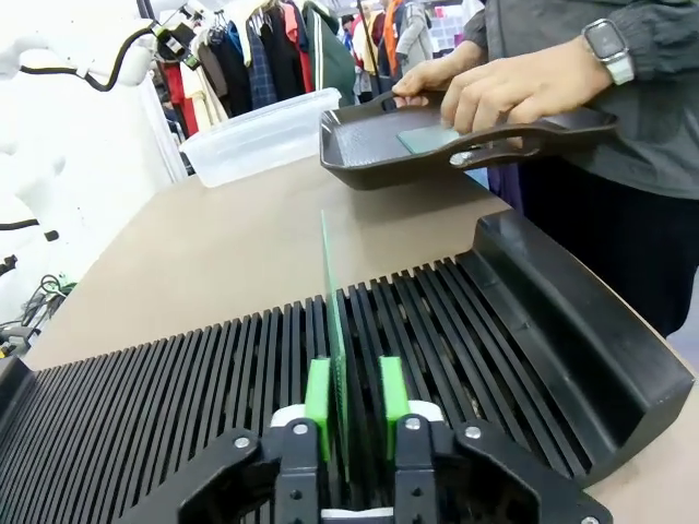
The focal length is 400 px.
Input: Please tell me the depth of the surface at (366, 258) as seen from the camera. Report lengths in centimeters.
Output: Looks like 33.0 centimeters.
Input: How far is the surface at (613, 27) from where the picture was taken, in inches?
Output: I'd say 9.8 inches.
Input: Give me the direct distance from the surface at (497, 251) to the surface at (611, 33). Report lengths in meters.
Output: Around 0.250 meters.
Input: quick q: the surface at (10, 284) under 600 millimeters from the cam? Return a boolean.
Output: false
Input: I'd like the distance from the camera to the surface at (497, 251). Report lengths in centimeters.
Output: About 23.1 centimeters from the camera.
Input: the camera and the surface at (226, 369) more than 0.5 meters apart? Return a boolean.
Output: false
